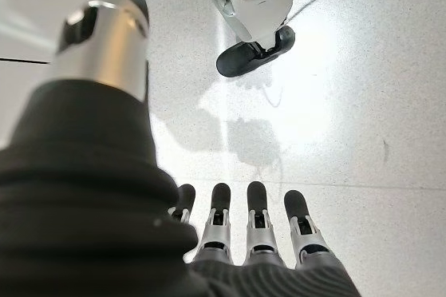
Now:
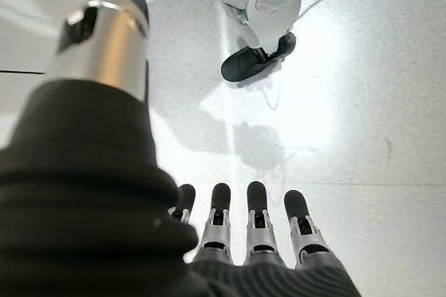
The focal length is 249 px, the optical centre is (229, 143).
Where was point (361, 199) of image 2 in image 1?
[354, 201]
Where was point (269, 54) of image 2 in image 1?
[266, 49]
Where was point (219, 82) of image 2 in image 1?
[213, 77]
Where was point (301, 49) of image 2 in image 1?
[299, 46]
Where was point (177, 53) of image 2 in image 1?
[171, 45]
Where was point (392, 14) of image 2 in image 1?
[395, 12]
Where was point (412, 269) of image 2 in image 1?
[403, 272]
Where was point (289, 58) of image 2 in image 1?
[286, 54]
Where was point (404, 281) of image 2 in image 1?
[395, 284]
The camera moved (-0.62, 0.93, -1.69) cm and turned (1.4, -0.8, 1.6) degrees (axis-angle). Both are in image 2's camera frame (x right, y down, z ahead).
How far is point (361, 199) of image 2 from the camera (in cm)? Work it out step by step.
In image 1: (354, 201)
Lens distortion: small
With the camera's turn undone = (354, 201) rotated by (-1.4, 0.8, -1.6) degrees = (361, 204)
Disparity in y = 204 - 199 = 5 px, too small to triangulate
Estimated depth ≈ 61.7 cm
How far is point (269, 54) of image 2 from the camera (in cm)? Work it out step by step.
In image 1: (266, 49)
Lens distortion: small
With the camera's turn undone = (266, 49) rotated by (-1.4, 0.8, -1.6) degrees = (267, 55)
Disparity in x = 267 - 269 = -2 px, too small to triangulate
Estimated depth ≈ 53.6 cm
